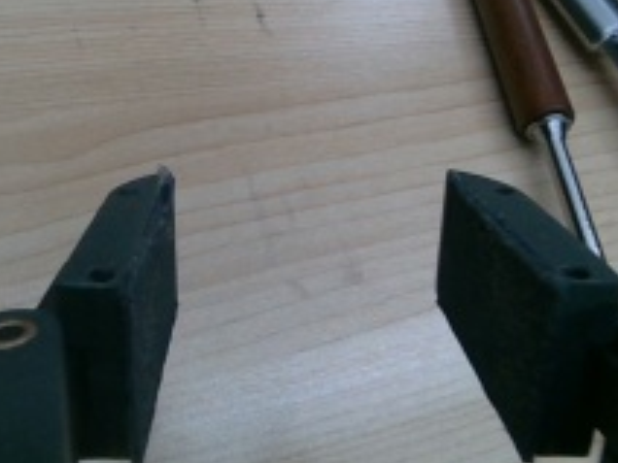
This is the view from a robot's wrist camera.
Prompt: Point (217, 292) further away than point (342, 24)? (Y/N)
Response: N.

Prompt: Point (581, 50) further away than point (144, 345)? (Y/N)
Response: Y.

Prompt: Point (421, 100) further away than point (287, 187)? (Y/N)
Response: Y.

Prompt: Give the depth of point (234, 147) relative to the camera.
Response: Approximately 19.0 cm.

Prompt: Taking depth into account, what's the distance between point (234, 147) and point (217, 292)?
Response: Approximately 4.8 cm.

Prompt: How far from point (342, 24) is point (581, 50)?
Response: Approximately 9.4 cm.

